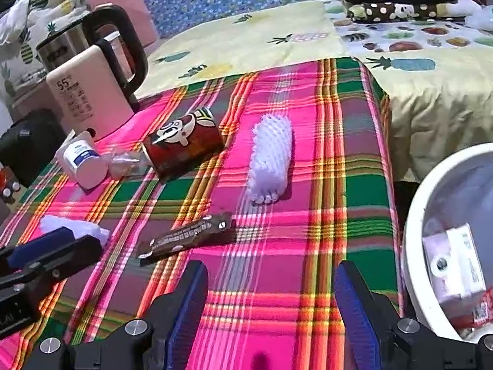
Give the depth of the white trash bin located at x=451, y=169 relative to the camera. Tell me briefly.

Approximately 229 mm.

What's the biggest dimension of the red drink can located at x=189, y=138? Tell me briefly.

Maybe 81 mm.

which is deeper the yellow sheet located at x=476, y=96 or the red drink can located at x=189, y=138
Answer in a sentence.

The yellow sheet lies farther out.

